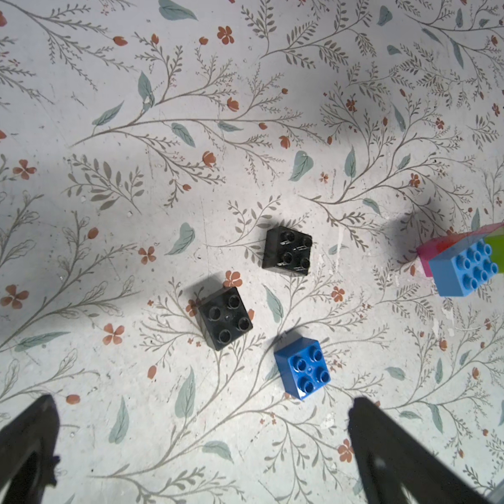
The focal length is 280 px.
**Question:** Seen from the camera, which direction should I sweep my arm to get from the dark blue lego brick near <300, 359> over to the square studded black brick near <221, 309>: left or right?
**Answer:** left

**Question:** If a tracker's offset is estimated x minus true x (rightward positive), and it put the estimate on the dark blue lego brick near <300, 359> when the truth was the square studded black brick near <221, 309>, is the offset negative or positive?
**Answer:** positive

